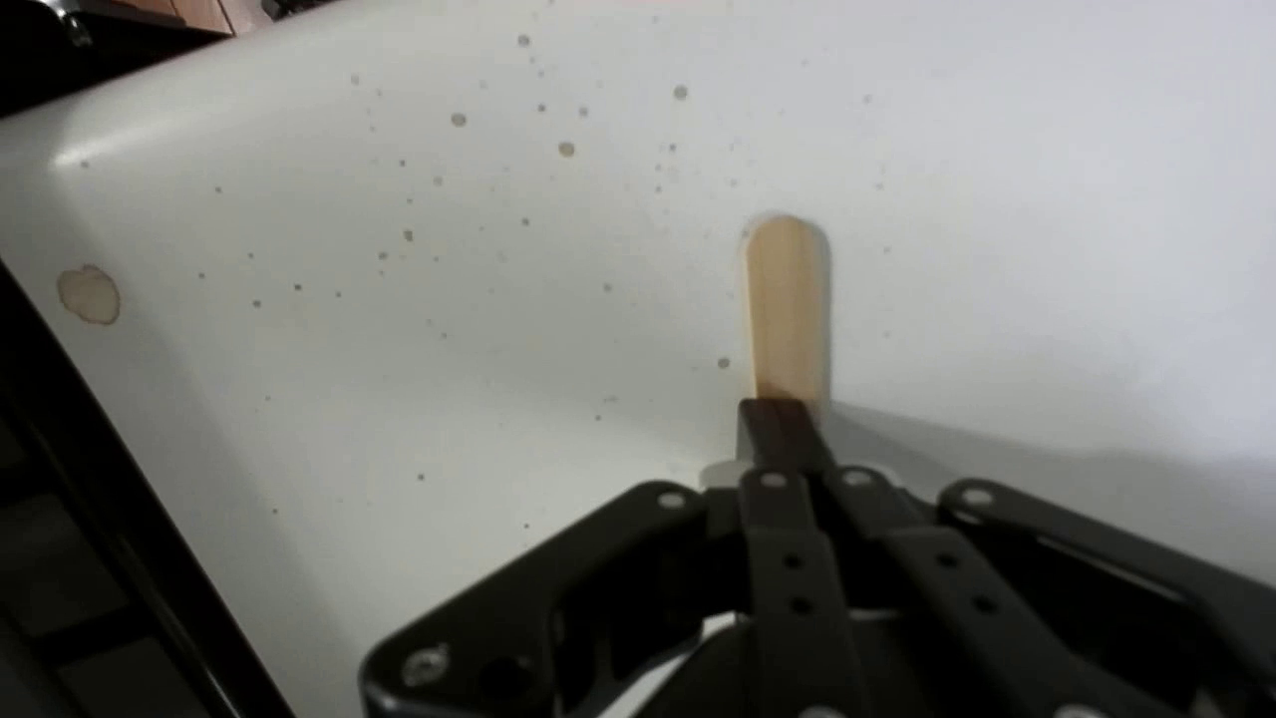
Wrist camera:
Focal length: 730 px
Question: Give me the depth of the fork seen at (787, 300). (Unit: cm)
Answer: About 15.7 cm.

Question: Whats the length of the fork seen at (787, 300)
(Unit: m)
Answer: Around 0.041 m long.

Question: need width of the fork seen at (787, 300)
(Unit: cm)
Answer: Roughly 1.9 cm.

